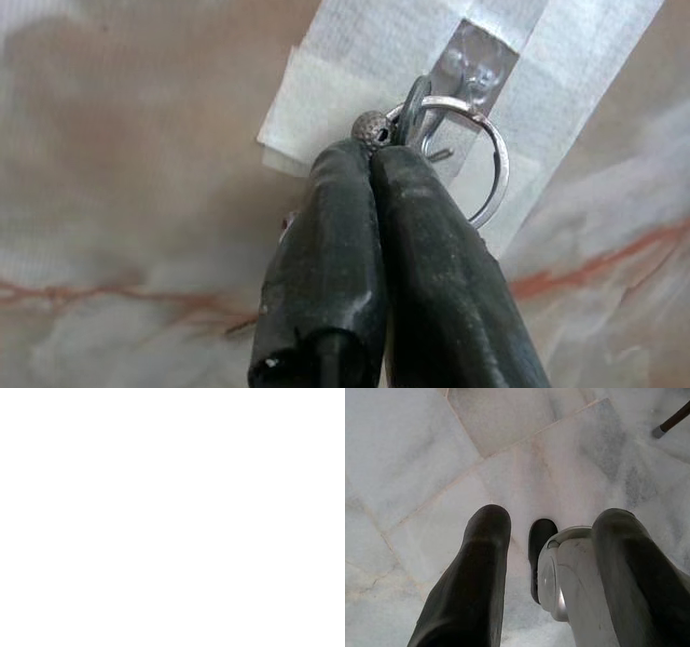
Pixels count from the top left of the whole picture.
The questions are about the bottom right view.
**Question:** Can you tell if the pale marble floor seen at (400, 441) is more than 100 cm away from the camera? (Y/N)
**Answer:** N

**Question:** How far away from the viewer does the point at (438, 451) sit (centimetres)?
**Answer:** That's 62.7 cm.

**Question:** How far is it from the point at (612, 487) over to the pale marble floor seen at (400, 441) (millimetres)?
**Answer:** Roughly 510 mm.

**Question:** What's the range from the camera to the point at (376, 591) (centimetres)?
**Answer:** Around 63.7 cm.

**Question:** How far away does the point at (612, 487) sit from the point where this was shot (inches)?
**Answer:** Close to 24.6 in.

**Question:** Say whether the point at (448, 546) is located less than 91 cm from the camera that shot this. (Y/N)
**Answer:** Y

